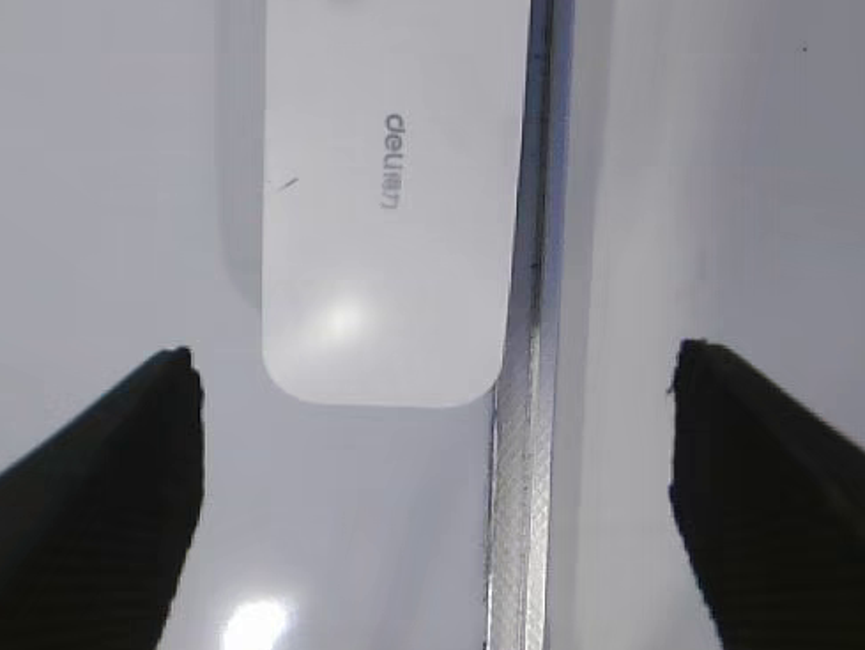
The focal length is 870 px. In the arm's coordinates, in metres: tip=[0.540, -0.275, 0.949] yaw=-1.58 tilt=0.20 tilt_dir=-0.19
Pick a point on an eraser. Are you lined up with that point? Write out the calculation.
Eraser: pixel (430, 355)
Going straight down, the gripper lands at: (415, 239)
Error right in the picture ≈ 0.004 m
Error up in the picture ≈ -0.030 m
Picture right, in the arm's axes = (cos(yaw), sin(yaw)) = (cos(-1.58), sin(-1.58)) = (-0.009, -1.000)
Picture up, in the arm's axes = (-sin(yaw), cos(yaw)) = (1.000, -0.009)
Move = error right · picture right + error up · picture up = 0.004 · (-0.009, -1.000) + (-0.030) · (1.000, -0.009) = (-0.030, -0.004) m
New position = tip + move = (0.540, -0.275) + (-0.030, -0.004) = (0.510, -0.279) m
Distance to move = √((-0.030)² + (-0.004)²) = 0.030 m
Lined up (within 0.02 m)? 0.030 ≥ 0.02, so no
